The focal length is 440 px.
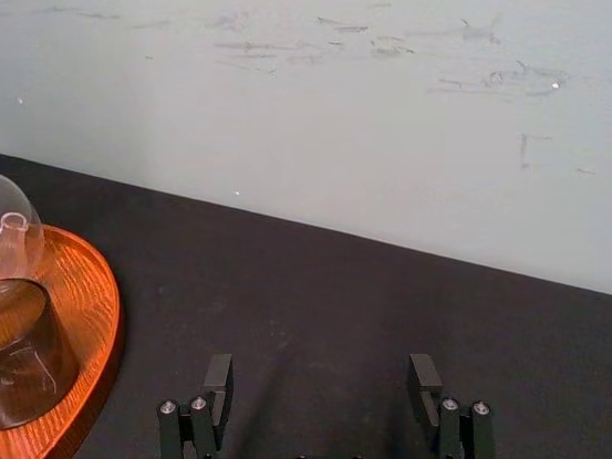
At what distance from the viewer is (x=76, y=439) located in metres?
0.24

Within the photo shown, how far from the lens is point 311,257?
392 mm

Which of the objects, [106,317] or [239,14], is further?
[239,14]

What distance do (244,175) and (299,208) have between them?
66 millimetres

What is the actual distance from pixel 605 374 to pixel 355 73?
0.920 ft

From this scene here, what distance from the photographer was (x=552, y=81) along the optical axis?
0.30 m

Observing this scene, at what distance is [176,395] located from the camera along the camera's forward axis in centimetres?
26.9

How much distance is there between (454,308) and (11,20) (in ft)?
1.73

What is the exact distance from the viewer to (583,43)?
0.28 metres

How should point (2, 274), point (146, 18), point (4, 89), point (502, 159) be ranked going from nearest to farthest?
1. point (2, 274)
2. point (502, 159)
3. point (146, 18)
4. point (4, 89)

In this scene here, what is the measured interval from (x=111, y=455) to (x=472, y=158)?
32.2 cm

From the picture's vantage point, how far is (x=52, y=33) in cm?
44.8

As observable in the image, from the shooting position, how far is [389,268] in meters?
0.38

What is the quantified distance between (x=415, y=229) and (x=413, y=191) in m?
0.04

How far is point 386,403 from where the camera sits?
0.873 feet

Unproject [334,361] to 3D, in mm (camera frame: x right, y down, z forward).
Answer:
(19, 89, 293)

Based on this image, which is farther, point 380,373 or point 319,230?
point 319,230

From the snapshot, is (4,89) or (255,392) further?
(4,89)

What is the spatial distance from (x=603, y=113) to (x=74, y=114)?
50.9 cm

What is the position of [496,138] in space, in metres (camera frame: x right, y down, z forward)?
(0.146, -0.070, 0.334)

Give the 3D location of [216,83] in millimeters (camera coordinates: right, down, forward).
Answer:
(-82, -134, 402)

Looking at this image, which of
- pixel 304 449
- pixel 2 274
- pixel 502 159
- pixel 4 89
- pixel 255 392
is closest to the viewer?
pixel 304 449

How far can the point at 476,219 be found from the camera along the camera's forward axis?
0.37 metres
